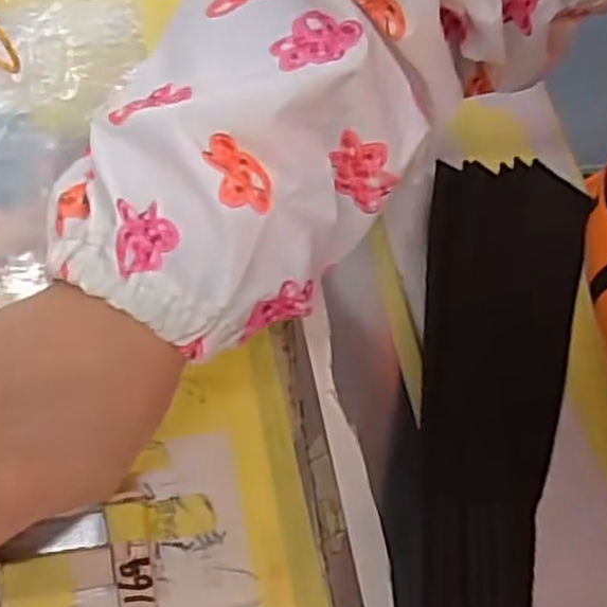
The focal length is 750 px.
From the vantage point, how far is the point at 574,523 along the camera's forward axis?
0.311 m

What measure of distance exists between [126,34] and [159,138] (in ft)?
0.469

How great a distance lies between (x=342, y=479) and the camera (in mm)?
287

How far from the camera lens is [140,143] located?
241 mm

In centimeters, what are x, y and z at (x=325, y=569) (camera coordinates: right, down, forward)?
(0.7, 9.6, 27.2)

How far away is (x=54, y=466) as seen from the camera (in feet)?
0.704

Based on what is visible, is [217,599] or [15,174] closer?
[217,599]

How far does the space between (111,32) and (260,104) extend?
0.156 meters

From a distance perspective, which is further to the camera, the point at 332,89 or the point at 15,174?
the point at 15,174

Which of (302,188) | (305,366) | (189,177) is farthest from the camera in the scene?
(305,366)

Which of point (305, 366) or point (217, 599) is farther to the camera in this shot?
point (305, 366)

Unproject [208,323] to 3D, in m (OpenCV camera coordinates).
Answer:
(-0.030, 0.006, 0.232)

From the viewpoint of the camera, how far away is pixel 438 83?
271 millimetres

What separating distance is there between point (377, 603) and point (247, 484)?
6.2cm

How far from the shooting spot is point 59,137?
32.4cm

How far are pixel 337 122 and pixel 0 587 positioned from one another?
0.641 feet

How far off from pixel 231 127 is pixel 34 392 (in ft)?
0.335

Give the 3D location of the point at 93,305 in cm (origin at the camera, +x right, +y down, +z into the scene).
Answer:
(-6.6, 0.1, 22.7)

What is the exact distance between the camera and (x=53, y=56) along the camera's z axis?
13.45 inches

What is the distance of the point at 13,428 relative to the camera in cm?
20.9

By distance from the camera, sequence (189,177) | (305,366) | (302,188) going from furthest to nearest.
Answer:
(305,366) → (302,188) → (189,177)

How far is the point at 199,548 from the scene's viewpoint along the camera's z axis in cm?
26.8

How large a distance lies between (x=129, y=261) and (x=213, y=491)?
10.1 centimetres
